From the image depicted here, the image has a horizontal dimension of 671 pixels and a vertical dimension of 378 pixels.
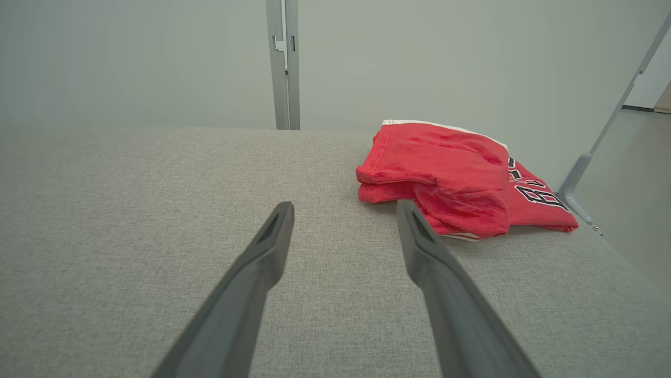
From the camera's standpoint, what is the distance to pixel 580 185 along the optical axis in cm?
91.3

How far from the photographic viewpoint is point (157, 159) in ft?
1.153

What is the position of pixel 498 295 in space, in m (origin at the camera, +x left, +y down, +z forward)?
(-0.145, 0.093, 0.221)

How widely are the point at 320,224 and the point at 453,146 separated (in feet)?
0.594

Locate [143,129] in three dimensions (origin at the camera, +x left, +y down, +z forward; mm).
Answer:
(324, -101, 432)

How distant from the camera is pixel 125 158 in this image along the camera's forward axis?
350mm

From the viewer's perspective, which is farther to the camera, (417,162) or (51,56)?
(51,56)

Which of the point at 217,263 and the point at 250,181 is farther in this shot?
the point at 250,181

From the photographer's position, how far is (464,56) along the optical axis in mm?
644

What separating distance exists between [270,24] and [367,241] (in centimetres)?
58.2

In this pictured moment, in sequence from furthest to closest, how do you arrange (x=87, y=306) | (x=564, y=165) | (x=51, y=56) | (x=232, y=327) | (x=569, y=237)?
(x=564, y=165) > (x=51, y=56) > (x=569, y=237) > (x=87, y=306) > (x=232, y=327)

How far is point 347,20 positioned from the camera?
23.37 inches

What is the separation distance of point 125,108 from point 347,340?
32.95 inches

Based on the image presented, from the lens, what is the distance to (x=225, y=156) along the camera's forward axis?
36.6cm

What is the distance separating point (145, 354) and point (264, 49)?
2.113ft

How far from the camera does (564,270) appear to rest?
24.9cm

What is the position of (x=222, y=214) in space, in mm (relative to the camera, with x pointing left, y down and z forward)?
(117, 27, 271)

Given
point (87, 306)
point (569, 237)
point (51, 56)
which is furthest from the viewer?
point (51, 56)

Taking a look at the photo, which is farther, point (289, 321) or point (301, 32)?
point (301, 32)

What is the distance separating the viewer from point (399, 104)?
0.713m

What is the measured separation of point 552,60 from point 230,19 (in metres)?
0.822

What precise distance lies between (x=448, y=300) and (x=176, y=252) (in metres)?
0.239

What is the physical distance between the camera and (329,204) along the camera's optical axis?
29.2 centimetres
